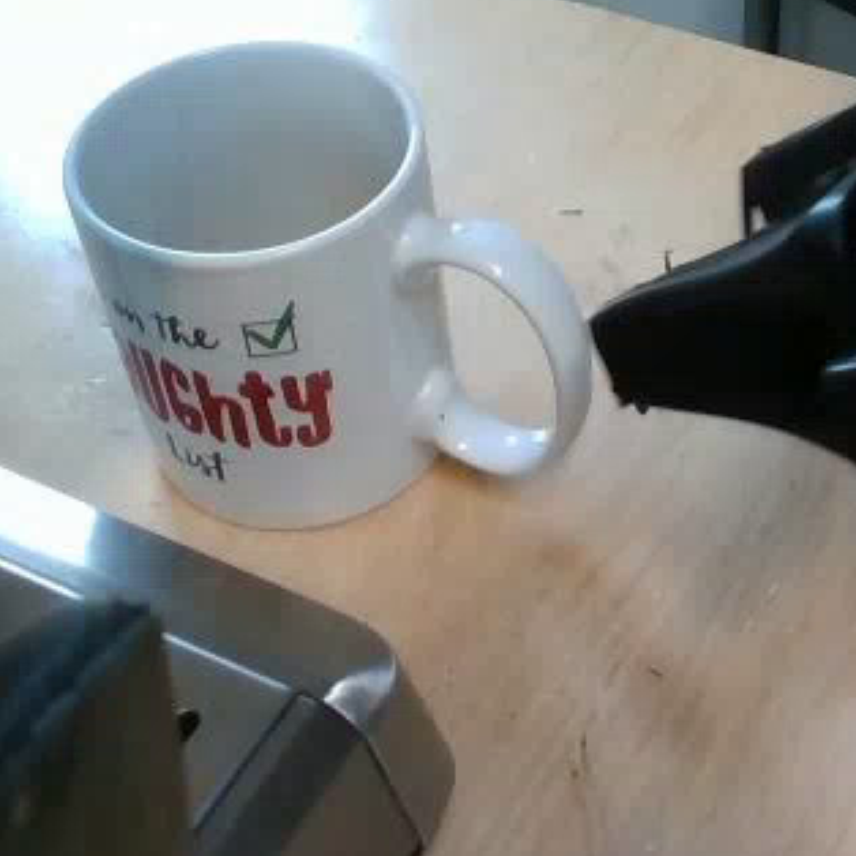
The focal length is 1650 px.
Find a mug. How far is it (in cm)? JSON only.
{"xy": [252, 284], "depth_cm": 35.1}
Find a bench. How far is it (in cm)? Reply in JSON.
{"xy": [827, 666], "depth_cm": 38.5}
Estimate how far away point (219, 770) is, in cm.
30.2
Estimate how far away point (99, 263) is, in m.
0.365
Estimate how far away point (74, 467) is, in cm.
42.9
